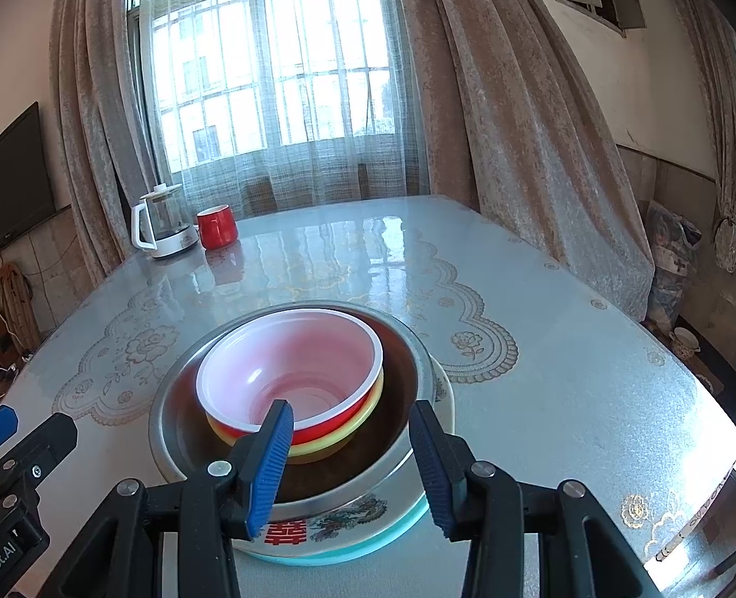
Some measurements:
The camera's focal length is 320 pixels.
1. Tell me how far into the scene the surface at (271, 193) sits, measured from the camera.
113.6 cm.
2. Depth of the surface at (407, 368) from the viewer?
19.1 cm.
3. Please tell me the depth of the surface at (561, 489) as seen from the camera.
6.1 cm.
